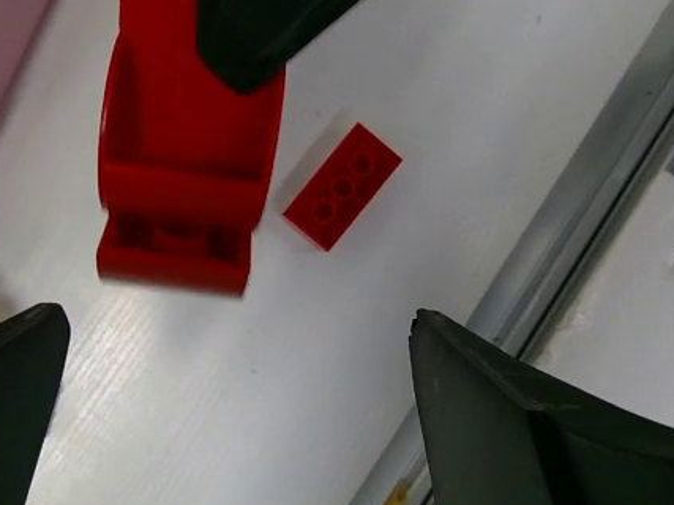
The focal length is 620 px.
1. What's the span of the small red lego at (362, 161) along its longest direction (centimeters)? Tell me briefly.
Approximately 6.3 cm.
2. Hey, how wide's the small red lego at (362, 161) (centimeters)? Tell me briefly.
It's about 3.1 cm across.
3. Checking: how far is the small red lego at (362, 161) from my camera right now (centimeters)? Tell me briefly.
Its depth is about 32.7 cm.
